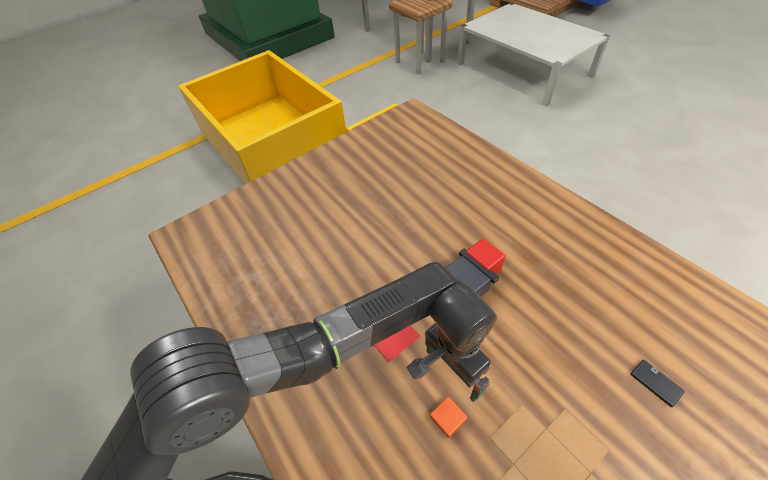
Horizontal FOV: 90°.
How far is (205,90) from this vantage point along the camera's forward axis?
2665 millimetres

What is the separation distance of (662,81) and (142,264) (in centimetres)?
377.0

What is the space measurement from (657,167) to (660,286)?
176.4cm

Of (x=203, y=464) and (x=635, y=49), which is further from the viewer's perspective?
(x=635, y=49)

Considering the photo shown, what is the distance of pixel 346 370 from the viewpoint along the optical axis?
87.5 cm

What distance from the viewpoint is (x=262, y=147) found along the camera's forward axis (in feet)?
7.100

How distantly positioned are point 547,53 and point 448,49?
104.1 cm

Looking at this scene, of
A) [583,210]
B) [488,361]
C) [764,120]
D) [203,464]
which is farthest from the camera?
[764,120]

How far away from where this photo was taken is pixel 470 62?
3.256 metres

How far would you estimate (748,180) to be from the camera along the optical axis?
2.206 meters

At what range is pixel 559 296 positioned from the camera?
957 mm

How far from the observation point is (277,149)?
2.235 metres

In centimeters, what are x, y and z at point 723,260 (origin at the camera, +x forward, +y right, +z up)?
(188.6, 167.5, -10.1)

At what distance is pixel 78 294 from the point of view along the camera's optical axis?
79.28 inches

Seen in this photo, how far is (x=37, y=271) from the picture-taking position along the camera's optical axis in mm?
2130

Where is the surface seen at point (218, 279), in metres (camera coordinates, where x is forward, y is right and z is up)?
(1.058, -0.458, -0.109)

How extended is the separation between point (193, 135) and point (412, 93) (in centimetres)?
169.5

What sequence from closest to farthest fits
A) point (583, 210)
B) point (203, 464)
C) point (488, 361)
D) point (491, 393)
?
point (488, 361)
point (491, 393)
point (583, 210)
point (203, 464)

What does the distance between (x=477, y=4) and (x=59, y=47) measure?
14.448ft

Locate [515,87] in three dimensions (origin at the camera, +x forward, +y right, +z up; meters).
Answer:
(2.971, 1.022, 1.185)

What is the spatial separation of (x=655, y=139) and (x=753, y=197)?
62.1 cm

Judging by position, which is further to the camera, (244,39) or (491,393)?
(244,39)
